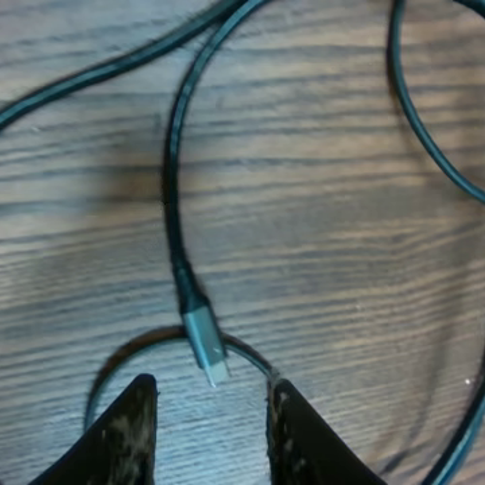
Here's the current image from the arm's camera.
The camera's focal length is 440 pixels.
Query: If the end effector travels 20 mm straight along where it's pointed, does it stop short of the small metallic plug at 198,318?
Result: yep
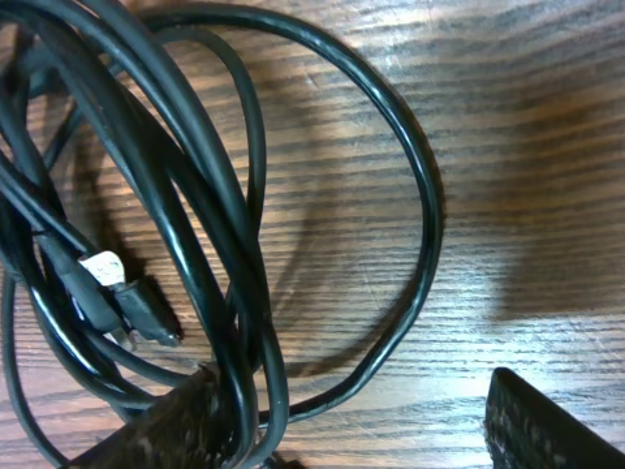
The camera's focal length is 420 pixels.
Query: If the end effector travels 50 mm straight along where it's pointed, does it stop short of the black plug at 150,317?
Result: nope
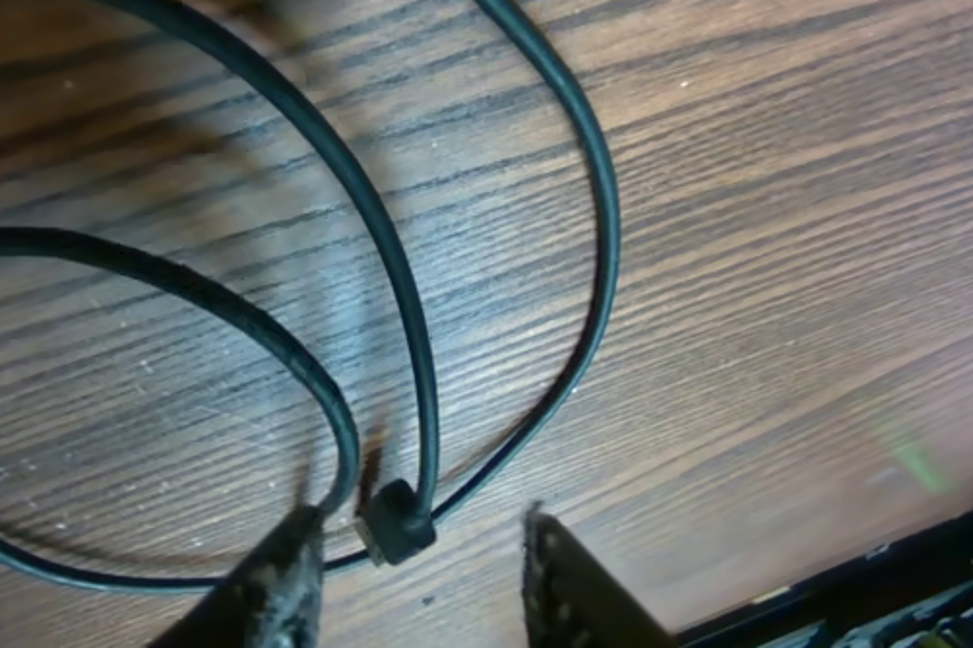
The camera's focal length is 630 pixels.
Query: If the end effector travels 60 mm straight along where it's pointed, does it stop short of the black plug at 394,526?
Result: nope
